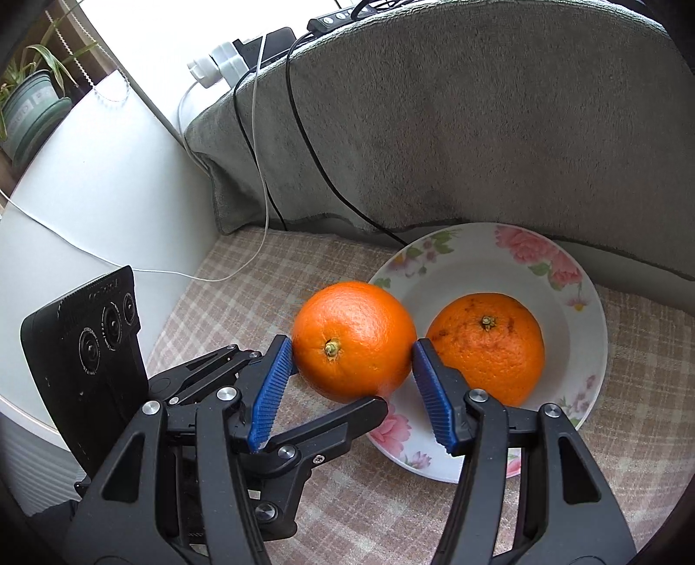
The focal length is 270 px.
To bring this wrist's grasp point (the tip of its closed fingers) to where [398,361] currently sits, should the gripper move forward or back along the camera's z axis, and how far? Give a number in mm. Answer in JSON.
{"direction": "back", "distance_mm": 22}

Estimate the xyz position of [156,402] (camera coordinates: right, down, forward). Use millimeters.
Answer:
(-63, 42, 62)

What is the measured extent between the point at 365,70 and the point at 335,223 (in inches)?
7.86

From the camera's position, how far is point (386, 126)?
160 millimetres

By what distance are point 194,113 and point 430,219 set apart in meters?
0.408

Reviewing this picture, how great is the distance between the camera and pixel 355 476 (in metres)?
0.151

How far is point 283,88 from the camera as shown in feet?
0.564

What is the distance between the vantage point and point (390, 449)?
0.128 m

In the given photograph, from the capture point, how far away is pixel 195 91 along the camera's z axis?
0.318 metres

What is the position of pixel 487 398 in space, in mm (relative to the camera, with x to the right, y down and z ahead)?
(43, 39, 69)

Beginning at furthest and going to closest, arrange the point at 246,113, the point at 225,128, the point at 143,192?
the point at 143,192 > the point at 225,128 > the point at 246,113

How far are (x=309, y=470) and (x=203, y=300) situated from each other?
353mm

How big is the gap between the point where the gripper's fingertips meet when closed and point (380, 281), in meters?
0.082

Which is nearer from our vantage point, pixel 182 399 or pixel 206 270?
pixel 182 399

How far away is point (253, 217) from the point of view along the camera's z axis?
405 millimetres

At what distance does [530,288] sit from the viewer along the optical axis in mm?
156

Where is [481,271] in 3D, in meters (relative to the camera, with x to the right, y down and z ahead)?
(0.098, -0.002, 0.181)

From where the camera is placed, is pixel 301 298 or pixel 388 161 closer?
pixel 388 161

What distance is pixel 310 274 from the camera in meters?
0.284

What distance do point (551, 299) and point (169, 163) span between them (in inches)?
20.63

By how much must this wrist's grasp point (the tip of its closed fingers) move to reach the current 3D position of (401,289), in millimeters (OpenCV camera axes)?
(38, -25, 70)

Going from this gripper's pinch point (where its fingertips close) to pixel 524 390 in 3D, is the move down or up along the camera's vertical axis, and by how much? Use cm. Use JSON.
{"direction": "down", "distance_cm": 2.0}

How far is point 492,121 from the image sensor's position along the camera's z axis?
0.388ft

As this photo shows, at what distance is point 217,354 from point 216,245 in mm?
327

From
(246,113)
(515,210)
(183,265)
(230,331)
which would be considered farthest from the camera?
(183,265)

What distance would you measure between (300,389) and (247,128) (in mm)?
260

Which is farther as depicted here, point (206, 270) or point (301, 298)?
point (206, 270)
